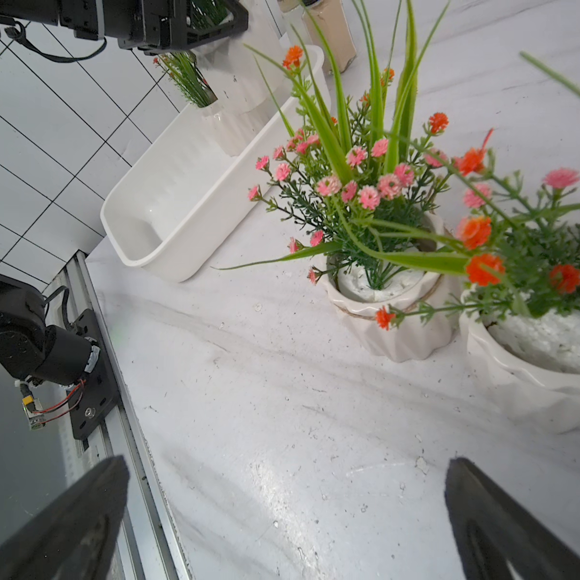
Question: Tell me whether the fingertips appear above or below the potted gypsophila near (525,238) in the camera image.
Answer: below

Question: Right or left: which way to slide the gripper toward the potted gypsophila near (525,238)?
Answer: right

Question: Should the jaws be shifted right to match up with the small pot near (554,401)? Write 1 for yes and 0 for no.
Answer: 1

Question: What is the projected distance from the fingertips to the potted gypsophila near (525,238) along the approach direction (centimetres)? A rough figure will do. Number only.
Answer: 4

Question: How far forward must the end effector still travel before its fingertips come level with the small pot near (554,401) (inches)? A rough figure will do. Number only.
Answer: 2

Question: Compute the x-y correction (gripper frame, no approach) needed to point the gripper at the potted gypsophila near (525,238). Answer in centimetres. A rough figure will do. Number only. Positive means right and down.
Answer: (8, -5)

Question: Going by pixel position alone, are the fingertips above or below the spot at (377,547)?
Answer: above

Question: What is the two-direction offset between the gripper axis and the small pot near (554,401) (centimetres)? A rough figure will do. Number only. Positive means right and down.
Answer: (12, 2)

